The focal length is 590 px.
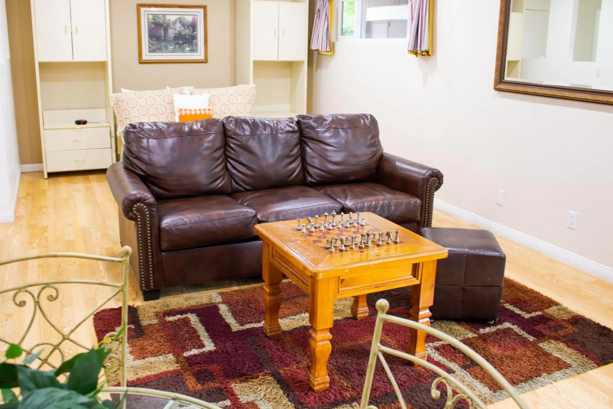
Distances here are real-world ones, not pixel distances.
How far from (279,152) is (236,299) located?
1.14 metres

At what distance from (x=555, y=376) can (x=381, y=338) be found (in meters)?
0.80

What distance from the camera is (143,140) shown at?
12.1ft

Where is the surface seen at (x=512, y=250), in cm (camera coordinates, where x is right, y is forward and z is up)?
(151, 437, -34)

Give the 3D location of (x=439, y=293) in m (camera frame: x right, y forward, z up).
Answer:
(0.71, 3.17, -0.47)

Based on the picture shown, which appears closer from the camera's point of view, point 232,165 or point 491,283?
point 491,283

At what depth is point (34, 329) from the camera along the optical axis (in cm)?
300

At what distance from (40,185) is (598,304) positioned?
5.00 meters

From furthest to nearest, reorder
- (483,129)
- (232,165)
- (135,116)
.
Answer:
(135,116)
(483,129)
(232,165)

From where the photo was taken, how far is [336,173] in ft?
13.8

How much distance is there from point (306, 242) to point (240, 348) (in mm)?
634

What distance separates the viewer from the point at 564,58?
4.00m

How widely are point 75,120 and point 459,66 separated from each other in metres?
3.95

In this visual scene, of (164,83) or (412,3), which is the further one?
(164,83)

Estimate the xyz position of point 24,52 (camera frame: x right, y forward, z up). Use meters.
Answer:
(-2.94, 6.13, 1.58)

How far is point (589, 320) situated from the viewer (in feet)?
10.8

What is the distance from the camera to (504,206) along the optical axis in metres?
4.64

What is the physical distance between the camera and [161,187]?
3710 mm

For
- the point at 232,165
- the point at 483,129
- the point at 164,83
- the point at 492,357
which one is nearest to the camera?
the point at 492,357

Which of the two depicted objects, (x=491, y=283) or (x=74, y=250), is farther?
(x=74, y=250)

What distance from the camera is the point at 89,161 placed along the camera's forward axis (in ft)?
20.5

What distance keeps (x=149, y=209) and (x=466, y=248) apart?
1.71 m

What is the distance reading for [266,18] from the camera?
6.85 meters
